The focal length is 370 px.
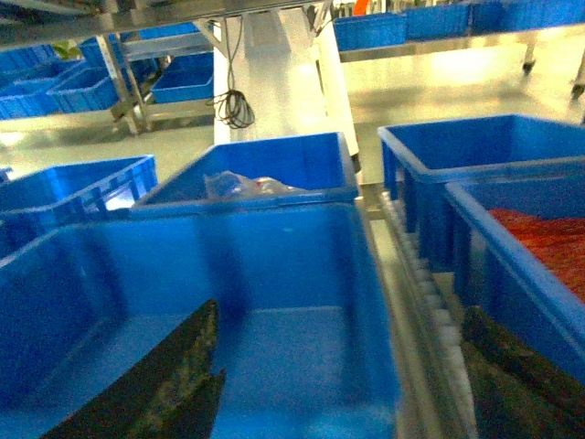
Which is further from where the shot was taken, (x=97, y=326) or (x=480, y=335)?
(x=97, y=326)

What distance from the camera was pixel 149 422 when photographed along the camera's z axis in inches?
2.49

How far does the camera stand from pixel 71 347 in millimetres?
508

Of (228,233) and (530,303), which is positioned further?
(228,233)

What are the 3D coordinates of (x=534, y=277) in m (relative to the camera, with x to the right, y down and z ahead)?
(0.183, 0.039, 0.285)

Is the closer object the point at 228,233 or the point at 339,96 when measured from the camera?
the point at 228,233

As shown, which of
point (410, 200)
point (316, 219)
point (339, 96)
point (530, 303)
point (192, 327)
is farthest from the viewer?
point (339, 96)

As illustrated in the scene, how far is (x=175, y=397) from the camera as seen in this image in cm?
7.1

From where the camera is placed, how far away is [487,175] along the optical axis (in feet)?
1.660

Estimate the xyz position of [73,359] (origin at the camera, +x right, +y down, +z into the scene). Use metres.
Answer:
(-0.305, 0.178, 0.495)

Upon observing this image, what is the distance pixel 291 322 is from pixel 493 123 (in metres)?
0.726

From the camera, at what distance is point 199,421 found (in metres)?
0.082

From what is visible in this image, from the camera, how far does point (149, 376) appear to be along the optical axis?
7.0 centimetres

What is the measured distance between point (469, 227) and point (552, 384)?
0.417 m

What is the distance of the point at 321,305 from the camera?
0.525m

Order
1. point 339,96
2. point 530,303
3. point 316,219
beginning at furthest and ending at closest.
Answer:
point 339,96 > point 316,219 > point 530,303

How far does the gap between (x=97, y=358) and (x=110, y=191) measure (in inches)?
16.52

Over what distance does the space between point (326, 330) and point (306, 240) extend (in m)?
0.120

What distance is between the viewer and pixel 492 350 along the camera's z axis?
0.083m

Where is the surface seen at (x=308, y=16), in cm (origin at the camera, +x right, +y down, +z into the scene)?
(2.8, -65.7, 113.3)

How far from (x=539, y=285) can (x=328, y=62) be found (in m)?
1.141

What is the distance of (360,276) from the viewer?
1.230 feet

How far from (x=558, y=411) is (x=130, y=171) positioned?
93.6cm
